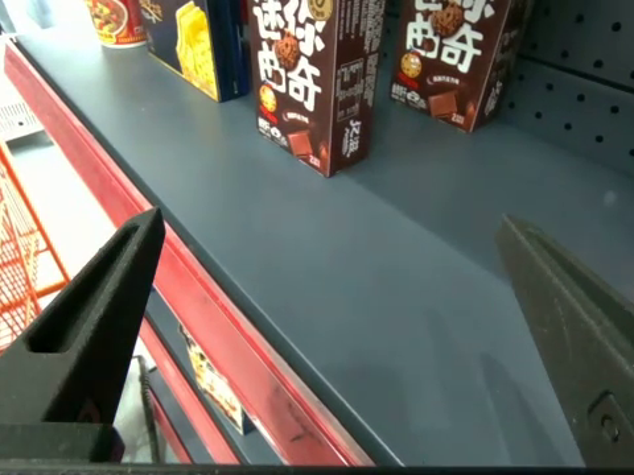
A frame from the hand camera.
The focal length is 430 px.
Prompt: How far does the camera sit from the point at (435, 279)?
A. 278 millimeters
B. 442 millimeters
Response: A. 278 millimeters

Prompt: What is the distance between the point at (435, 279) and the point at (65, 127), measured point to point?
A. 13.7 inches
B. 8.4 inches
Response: A. 13.7 inches

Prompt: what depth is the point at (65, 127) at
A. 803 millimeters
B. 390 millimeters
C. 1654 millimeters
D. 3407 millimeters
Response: B. 390 millimeters

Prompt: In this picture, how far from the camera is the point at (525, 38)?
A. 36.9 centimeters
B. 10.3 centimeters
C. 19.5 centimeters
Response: A. 36.9 centimeters

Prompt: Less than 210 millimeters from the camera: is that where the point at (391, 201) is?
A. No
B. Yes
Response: A. No

